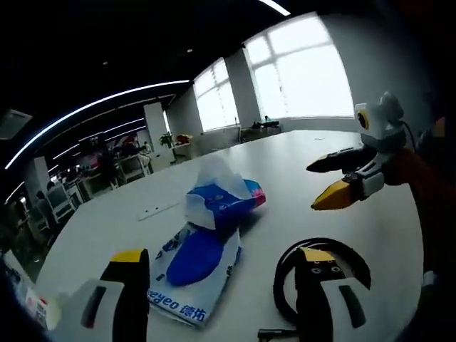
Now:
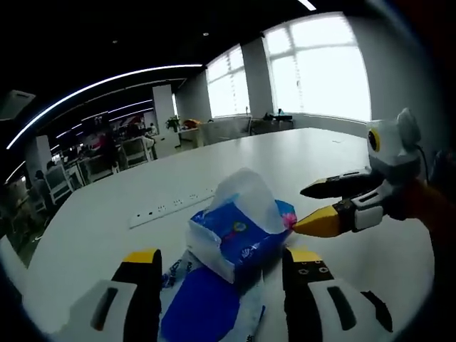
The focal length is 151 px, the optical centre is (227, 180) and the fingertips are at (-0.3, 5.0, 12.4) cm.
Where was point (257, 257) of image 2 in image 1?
[231, 212]
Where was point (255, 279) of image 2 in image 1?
[233, 232]
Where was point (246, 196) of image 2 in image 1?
[222, 177]
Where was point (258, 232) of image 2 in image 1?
[232, 198]
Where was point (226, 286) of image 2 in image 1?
[213, 237]
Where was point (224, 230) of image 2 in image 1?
[208, 196]
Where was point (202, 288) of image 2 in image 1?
[196, 243]
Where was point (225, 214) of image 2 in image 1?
[208, 191]
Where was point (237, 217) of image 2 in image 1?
[217, 192]
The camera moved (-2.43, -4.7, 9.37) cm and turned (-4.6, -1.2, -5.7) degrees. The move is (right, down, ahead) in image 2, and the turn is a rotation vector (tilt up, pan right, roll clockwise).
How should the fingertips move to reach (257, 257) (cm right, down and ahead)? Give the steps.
Match in image 1: (231, 212)
Lens distortion: too large to triangulate
Depth by eye ≈ 14.0 cm
Right of the camera ≈ 3.2 cm
Down from the camera ≈ 8.0 cm
From the fingertips = (right, down, depth) - fingertips = (3.2, 8.0, 14.0) - (-0.3, 5.0, 12.4) = (3.5, 3.0, 1.6) cm
Between the fingers? no
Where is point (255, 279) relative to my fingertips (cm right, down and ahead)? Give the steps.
Match in image 1: (233, 232)
Lens distortion: too large to triangulate
Depth by eye ≈ 14.3 cm
Right of the camera ≈ 3.2 cm
Down from the camera ≈ 11.4 cm
From the fingertips = (right, down, depth) - fingertips = (3.2, 11.4, 14.3) - (-0.3, 5.0, 12.4) = (3.5, 6.4, 1.9) cm
Between the fingers? no
